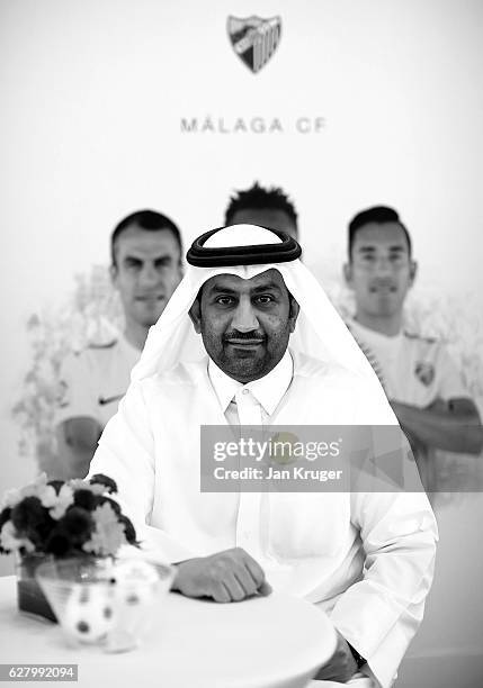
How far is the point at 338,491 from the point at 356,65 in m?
2.70

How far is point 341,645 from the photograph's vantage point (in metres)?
2.86

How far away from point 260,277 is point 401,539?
3.28ft

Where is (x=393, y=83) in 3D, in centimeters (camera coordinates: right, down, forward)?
(80, -137, 525)

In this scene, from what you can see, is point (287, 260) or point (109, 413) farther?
point (109, 413)

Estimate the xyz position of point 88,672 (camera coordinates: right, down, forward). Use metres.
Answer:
(-0.31, 0.66, 2.00)

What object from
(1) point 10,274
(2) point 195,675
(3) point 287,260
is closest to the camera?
(2) point 195,675

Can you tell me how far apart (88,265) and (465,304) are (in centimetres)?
199

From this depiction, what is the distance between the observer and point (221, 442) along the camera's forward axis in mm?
3523

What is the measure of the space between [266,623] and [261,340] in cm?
129

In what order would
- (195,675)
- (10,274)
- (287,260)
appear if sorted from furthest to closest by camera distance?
(10,274)
(287,260)
(195,675)

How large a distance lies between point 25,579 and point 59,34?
3.49 metres

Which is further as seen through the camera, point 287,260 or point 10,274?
point 10,274

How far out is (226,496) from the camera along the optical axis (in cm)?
345

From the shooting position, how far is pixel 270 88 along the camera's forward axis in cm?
518

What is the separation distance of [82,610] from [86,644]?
98 millimetres

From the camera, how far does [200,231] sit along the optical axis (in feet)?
16.8

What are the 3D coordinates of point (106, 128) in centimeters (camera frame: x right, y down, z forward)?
(-69, -110, 509)

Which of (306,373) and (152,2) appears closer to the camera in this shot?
(306,373)

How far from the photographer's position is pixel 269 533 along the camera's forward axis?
11.1 feet

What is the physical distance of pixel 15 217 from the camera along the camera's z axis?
16.5 ft

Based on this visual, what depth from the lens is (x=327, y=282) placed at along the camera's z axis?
5.18 metres

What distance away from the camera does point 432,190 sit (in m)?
5.26
